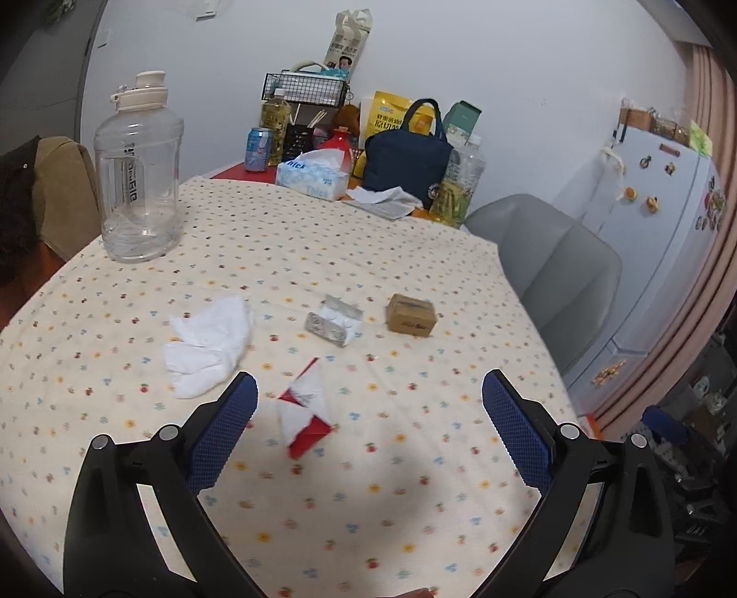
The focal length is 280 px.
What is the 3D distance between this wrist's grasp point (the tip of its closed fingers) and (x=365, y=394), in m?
0.101

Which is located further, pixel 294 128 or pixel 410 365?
pixel 294 128

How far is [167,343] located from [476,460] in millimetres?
276

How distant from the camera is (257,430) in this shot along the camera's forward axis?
170 mm

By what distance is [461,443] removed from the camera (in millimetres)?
201

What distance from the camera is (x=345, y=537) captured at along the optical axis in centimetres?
12.5

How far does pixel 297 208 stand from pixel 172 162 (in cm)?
25.8

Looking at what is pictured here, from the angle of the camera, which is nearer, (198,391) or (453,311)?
(198,391)

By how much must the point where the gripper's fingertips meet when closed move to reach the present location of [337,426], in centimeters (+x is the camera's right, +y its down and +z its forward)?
(-2.2, 6.2, 6.0)

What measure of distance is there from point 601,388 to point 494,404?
1.365m

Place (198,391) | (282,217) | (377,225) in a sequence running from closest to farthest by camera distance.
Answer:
(198,391)
(282,217)
(377,225)

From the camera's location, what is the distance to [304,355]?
236mm

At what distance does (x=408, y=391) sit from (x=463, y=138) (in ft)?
2.967

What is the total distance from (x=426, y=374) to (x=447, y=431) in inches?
2.41

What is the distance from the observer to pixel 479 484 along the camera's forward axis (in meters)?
0.171

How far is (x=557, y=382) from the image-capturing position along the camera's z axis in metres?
0.290

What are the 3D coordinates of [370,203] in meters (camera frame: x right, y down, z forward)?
(0.006, -0.204, 0.611)

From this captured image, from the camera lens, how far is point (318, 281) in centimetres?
32.9

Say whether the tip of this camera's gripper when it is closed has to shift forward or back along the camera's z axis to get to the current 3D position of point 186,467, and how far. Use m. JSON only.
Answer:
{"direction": "back", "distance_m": 0.076}

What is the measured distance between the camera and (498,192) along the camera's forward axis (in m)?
0.998

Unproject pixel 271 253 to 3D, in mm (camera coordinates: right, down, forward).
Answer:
(-124, -53, 347)

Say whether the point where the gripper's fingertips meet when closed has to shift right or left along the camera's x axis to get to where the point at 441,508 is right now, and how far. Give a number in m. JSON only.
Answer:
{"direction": "right", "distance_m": 0.052}

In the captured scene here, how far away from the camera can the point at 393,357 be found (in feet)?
0.861

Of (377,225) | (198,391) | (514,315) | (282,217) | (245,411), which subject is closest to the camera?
(245,411)

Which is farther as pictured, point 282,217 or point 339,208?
point 339,208

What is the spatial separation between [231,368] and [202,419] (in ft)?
0.438

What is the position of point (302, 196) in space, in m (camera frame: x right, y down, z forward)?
(-0.132, -0.198, 0.537)
